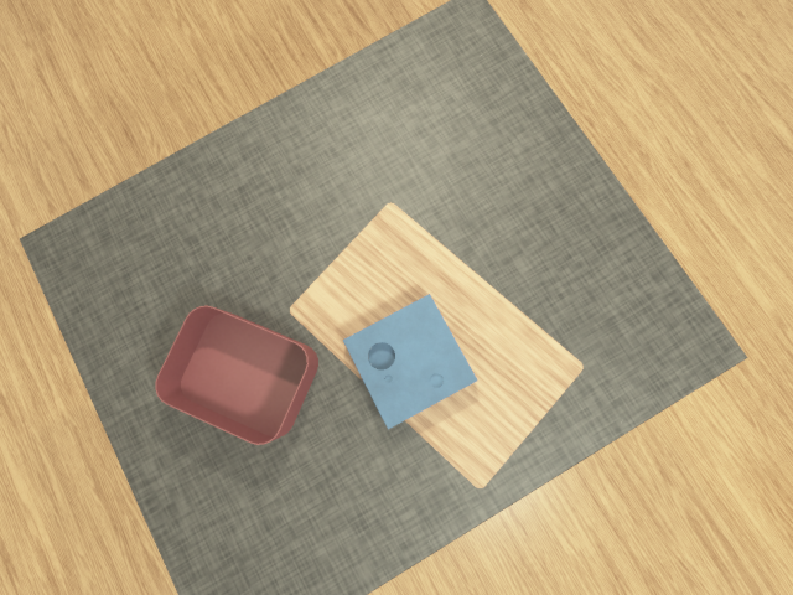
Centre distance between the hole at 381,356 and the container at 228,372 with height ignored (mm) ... 208
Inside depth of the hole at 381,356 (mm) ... 13
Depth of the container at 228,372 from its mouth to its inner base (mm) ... 67
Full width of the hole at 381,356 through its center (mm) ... 40
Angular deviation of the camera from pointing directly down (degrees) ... 10
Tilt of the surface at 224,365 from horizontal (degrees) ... 0
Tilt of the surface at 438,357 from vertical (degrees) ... 90
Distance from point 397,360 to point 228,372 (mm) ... 264
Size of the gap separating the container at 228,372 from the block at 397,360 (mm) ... 49
